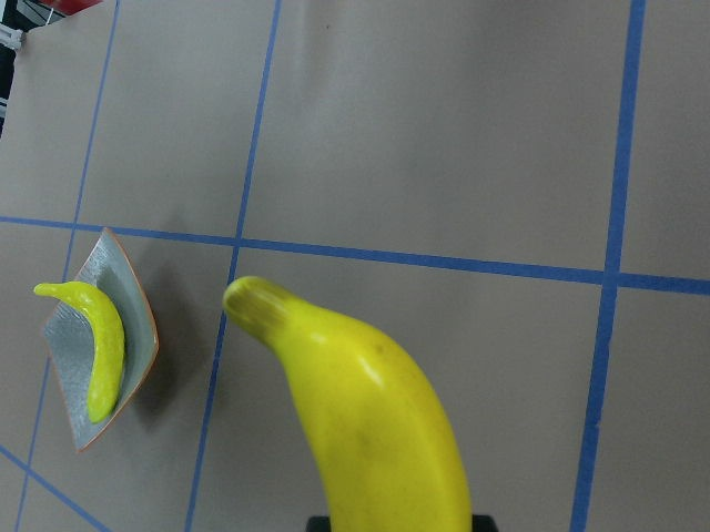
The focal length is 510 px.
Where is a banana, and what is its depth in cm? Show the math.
Pixel: (375, 426)
Edges: (304, 429), (421, 372)
Apparent size = √((421 - 304)² + (429 - 372)²) = 130 px
True size ≈ 3.5 cm
Distance from the camera = focal length × true size / apparent size = 510 × 3.5 / 130 = 13.7 cm
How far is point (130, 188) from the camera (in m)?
0.75
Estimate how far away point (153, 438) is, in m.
0.64
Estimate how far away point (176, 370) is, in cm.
63.0
